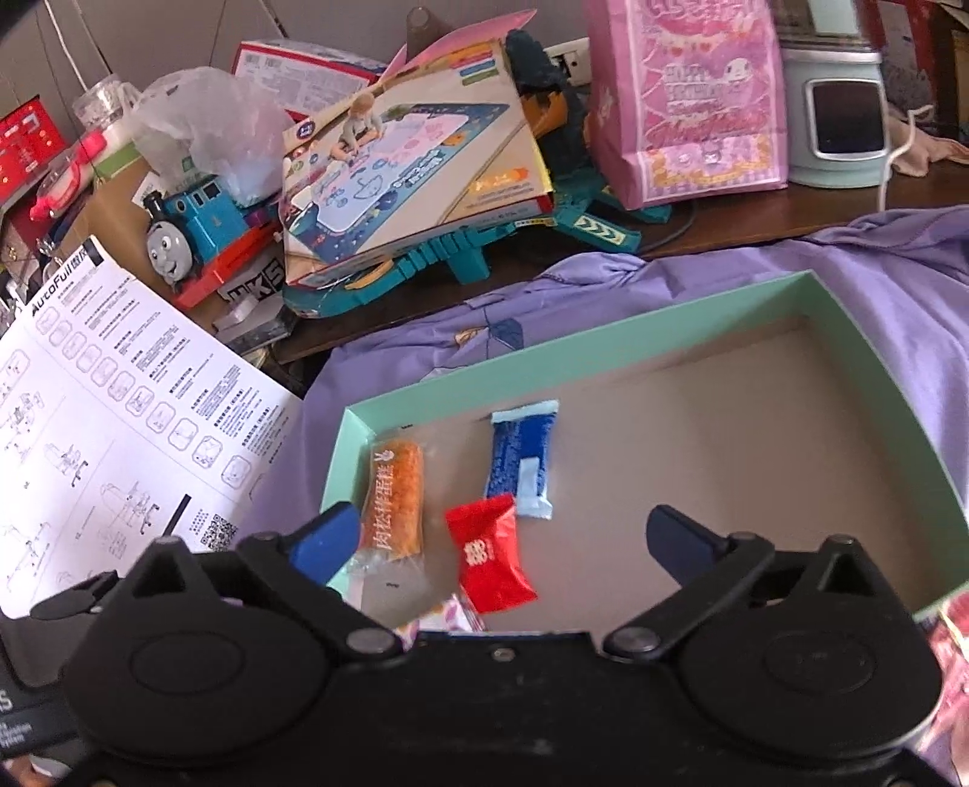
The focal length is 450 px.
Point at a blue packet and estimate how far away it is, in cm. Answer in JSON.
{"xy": [522, 464], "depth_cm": 30.5}
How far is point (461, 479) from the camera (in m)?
0.335
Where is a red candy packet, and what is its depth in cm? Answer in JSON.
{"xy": [489, 554], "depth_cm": 26.4}
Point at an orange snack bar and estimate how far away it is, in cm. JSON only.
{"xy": [394, 497], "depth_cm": 31.0}
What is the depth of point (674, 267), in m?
0.393
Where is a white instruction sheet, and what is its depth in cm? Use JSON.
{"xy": [115, 412], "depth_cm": 42.8}
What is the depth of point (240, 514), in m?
0.478
